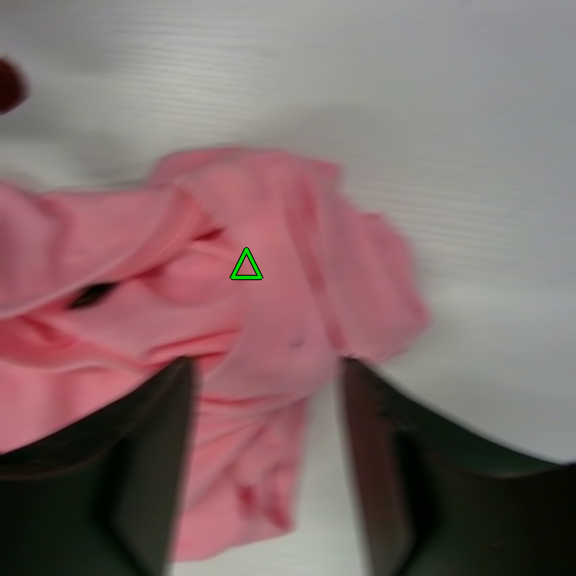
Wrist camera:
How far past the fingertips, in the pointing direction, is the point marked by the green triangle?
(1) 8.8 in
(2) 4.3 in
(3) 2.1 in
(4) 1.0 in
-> 3
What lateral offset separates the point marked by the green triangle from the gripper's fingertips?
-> left: 0.3 in
